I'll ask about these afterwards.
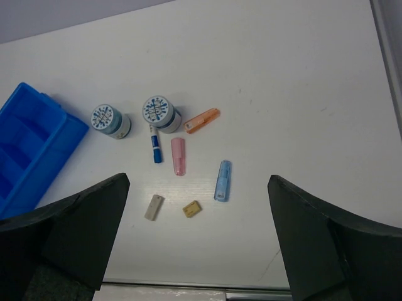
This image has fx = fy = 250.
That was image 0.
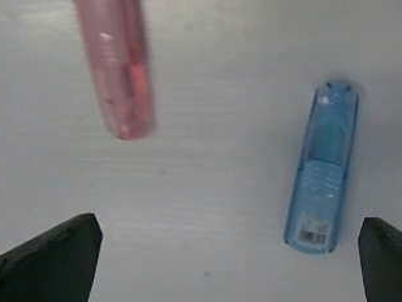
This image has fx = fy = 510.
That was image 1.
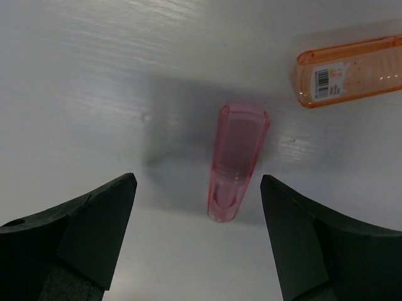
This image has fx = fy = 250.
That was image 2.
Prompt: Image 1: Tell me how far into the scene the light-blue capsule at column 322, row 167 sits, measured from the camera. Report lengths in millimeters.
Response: 235 mm

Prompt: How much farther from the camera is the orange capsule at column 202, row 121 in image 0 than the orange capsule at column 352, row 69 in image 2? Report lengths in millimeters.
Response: 435 mm

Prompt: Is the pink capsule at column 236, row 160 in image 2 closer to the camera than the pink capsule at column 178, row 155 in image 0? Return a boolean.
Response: True

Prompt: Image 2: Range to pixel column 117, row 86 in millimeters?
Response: 133 mm

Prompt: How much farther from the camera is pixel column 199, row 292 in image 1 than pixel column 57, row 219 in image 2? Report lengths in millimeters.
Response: 205 mm

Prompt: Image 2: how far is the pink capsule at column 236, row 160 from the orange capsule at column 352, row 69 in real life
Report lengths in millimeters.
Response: 72 mm

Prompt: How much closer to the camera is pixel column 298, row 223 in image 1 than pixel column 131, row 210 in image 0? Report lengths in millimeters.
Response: 307 mm

